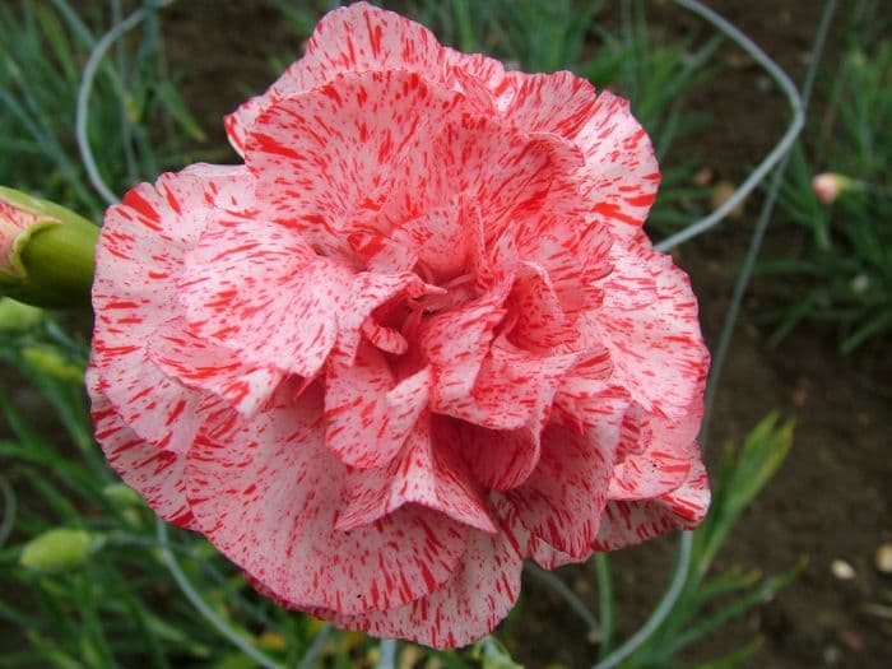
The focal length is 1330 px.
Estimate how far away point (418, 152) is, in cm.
16.5
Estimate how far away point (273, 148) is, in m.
0.163
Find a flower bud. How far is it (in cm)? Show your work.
Position in the image: (57, 551)
Edges: (19, 560), (97, 540)
Size in pixels = √((97 − 19)² + (560 − 540)²) = 81 px
Real size ≈ 1.5 cm
Distance from the camera = focal length × real size ÷ size in pixels = 1330 × 1.5 ÷ 81 = 24.6 cm
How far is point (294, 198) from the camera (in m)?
0.166
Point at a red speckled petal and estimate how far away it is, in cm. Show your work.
Position in the image: (298, 516)
Edges: (196, 442), (428, 593)
Size in pixels = √((428 − 196)² + (593 − 442)²) = 277 px
Real size ≈ 3.4 cm
Distance from the camera = focal length × real size ÷ size in pixels = 1330 × 3.4 ÷ 277 = 16.3 cm
